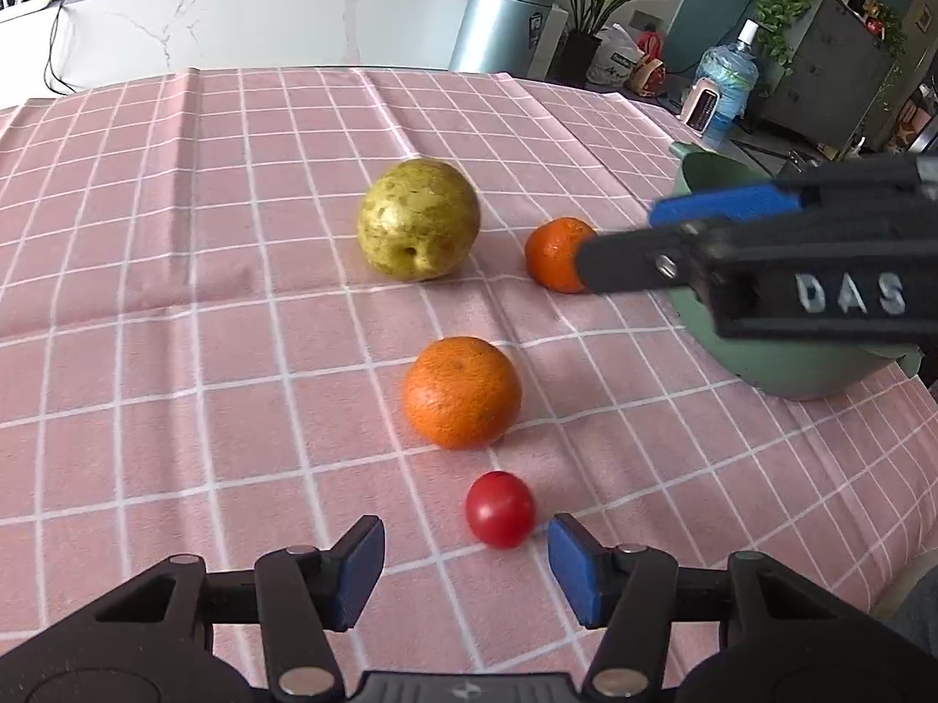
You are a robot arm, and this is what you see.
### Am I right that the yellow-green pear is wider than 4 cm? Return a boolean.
True

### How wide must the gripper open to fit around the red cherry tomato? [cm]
2.8

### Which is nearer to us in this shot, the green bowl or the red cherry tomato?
red cherry tomato

